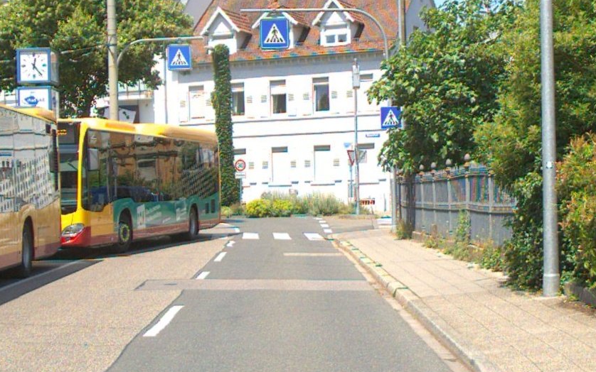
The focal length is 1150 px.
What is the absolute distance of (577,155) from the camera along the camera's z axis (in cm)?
1253

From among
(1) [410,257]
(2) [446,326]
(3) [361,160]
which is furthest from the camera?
(3) [361,160]

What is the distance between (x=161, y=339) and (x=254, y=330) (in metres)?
1.20

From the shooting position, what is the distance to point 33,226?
67.5 feet

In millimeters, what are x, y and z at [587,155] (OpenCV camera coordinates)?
(3163, -325, 12532)

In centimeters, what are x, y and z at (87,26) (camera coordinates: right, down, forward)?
(-768, -556, 4199)

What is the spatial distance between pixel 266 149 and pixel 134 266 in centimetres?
4241

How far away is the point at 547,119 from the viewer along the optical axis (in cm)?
1359

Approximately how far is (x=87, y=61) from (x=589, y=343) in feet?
113

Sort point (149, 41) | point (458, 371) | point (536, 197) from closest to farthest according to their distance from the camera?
point (458, 371) → point (536, 197) → point (149, 41)

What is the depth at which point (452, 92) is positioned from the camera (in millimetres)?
26215

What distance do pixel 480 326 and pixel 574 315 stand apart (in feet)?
3.31

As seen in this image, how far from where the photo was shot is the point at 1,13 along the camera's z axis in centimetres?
4397

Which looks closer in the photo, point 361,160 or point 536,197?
point 536,197

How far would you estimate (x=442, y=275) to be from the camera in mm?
17670

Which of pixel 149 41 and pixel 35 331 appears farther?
pixel 149 41

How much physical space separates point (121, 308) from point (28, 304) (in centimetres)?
155

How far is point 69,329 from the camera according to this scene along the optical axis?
1260 centimetres

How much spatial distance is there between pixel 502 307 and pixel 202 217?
2144 centimetres

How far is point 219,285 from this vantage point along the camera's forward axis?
1807cm

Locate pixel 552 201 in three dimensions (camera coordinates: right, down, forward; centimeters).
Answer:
(302, 18, 1356)

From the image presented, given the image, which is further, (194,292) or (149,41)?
(149,41)

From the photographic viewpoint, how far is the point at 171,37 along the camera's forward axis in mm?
43724
